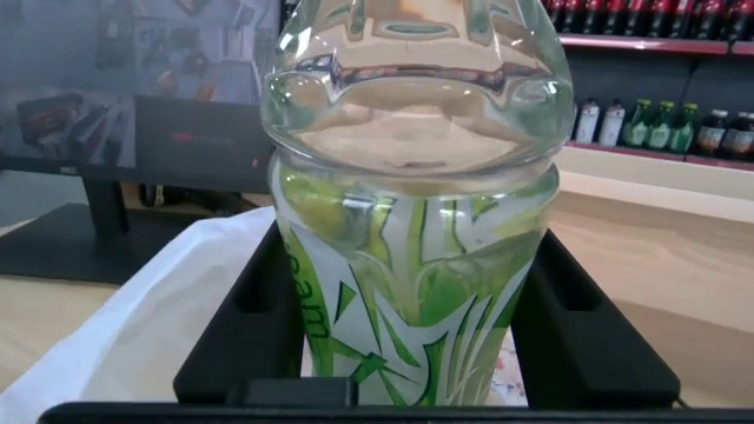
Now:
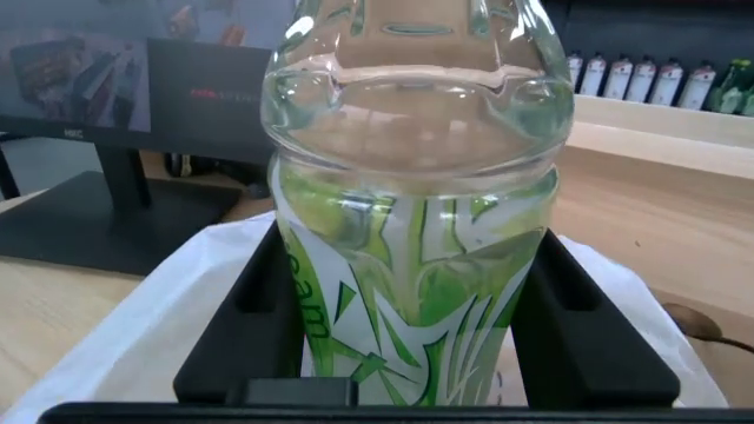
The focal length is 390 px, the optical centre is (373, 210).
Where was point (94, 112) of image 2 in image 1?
[87, 152]
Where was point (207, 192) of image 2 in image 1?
[180, 219]
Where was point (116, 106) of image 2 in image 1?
[106, 148]
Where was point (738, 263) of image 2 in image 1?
[597, 258]
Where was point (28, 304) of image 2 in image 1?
[28, 312]
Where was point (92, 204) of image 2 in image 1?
[76, 231]
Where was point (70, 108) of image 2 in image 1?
[66, 150]
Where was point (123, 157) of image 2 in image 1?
[107, 189]
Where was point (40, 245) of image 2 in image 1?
[33, 265]
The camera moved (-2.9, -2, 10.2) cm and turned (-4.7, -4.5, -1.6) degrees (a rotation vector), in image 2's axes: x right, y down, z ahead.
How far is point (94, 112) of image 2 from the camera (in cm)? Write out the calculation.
Same point in image 1: (87, 152)
Lens distortion: small
Without the rotation = (87, 152) rotated by (4.7, 4.5, 1.6) degrees = (130, 115)
Disparity in x = 130 - 94 = 36 px
Pixels from centre = 130 - 373 = -243 px
Depth = (focal length * move right - pixels from centre * move ahead) / disparity = (390 * (-2.9) - (-243) * 10.2) / 36 = (-1131 - (-2478.6)) / 36 = 1347.6 / 36 = 37.4 cm
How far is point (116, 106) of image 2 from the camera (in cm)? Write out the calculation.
Same point in image 1: (106, 148)
Lens distortion: small
Without the rotation = (106, 148) rotated by (4.7, 4.5, 1.6) degrees = (147, 112)
Disparity in x = 147 - 116 = 31 px
Pixels from centre = 147 - 373 = -226 px
Depth = (focal length * move right - pixels from centre * move ahead) / disparity = (390 * (-2.9) - (-226) * 10.2) / 31 = (-1131 - (-2305.2)) / 31 = 1174.2 / 31 = 37.9 cm
